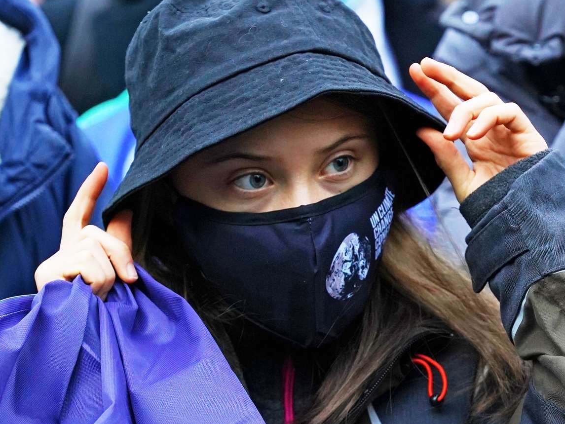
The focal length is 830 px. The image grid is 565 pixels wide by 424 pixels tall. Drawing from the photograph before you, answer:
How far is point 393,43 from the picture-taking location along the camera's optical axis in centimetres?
309

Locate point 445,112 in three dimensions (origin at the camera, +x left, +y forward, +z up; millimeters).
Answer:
(-359, 1821, 219)

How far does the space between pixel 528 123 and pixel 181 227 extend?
30.0 inches

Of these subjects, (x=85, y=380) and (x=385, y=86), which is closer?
(x=85, y=380)

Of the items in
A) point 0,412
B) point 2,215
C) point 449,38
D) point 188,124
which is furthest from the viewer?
point 449,38

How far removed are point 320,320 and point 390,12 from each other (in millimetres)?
1755

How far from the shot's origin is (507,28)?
2487 mm

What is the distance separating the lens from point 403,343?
182 cm

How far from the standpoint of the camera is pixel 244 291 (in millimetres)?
1739

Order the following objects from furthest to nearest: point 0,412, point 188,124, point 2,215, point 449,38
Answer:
point 449,38, point 2,215, point 188,124, point 0,412

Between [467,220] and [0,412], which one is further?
[467,220]

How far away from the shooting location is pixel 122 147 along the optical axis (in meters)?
2.72

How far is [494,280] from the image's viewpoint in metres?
1.62

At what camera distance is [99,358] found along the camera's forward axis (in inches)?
57.0

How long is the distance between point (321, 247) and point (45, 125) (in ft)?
2.83

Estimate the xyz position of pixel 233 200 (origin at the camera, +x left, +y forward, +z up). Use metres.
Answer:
(0.10, 1.74, 0.02)

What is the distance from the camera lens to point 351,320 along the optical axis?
5.92ft

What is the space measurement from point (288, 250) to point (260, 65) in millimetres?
372

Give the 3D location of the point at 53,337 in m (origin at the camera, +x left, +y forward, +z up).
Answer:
(0.40, 1.44, -0.22)

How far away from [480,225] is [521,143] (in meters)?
0.19

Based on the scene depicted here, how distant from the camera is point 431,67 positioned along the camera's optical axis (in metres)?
1.73

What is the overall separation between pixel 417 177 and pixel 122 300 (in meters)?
0.74
